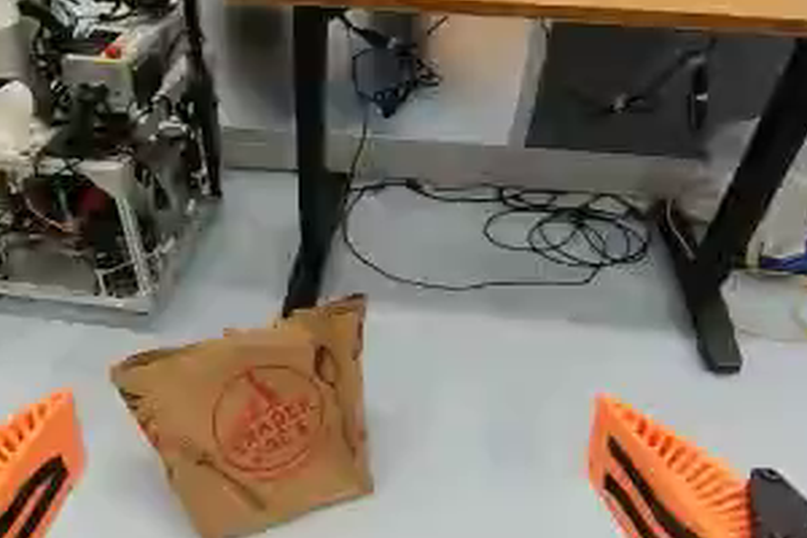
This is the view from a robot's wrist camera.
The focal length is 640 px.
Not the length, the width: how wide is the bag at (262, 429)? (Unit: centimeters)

about 30.5 cm

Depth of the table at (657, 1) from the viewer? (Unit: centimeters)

about 87.1 cm

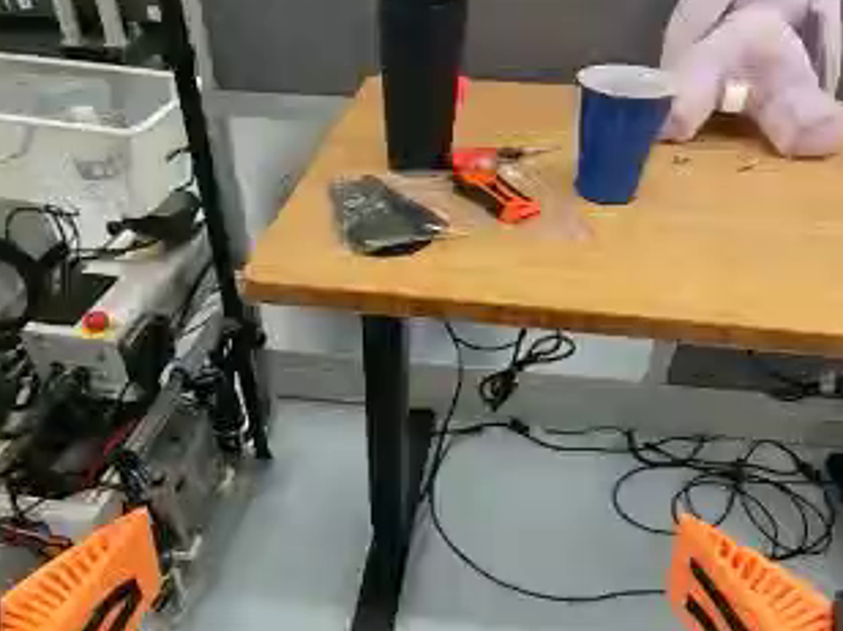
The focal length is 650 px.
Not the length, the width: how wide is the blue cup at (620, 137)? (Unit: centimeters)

about 7.5 cm

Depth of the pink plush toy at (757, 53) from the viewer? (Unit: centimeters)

about 72.2 cm

